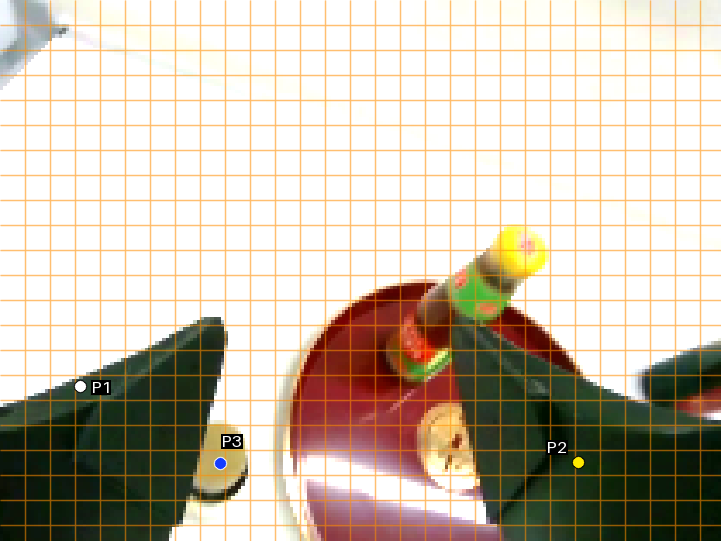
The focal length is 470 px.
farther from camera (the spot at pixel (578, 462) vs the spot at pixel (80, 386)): spot at pixel (80, 386)
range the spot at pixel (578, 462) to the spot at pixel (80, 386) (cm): 9
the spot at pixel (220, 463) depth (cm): 21
